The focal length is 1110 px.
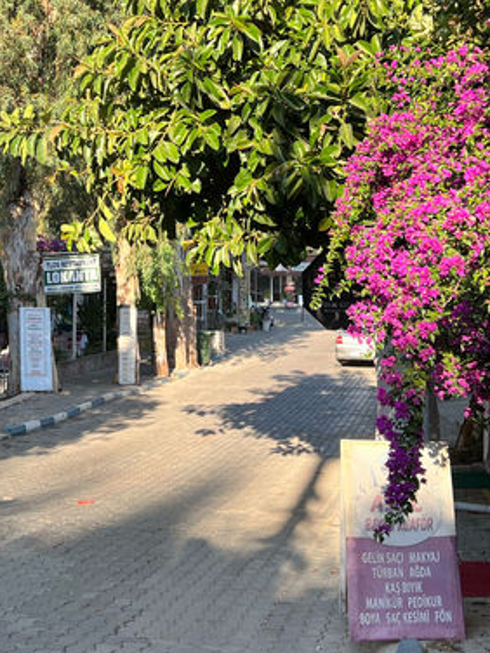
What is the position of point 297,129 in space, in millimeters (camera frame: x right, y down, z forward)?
(386, -1430, 7980)

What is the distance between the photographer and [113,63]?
8145 mm

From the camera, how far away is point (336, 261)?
8.71 m

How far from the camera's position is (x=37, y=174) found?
21.8 m

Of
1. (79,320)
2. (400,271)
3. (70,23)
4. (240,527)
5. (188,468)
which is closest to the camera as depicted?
(400,271)

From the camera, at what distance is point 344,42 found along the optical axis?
776 centimetres

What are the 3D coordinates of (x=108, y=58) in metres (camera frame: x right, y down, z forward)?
(-1.03, -2.02, 8.22)

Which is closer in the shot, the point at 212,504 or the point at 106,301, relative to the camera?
the point at 212,504

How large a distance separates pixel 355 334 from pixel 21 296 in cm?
1702

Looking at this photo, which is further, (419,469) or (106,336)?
(106,336)

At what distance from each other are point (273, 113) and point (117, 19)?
12954 millimetres

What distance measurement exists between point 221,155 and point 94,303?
24.0 m

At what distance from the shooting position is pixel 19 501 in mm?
13029

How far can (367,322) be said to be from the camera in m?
6.10

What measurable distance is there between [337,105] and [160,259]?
1849 cm

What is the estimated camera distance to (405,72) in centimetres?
657

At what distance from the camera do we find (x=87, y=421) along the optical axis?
2132 cm

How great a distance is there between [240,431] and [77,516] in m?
7.56

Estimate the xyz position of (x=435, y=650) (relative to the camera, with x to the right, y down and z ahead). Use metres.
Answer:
(1.18, 1.98, 7.23)

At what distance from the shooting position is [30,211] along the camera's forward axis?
22242mm

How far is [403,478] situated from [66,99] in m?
4.39

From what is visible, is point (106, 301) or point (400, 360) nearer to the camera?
point (400, 360)

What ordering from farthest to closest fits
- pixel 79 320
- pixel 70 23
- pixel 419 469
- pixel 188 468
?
pixel 79 320, pixel 70 23, pixel 188 468, pixel 419 469
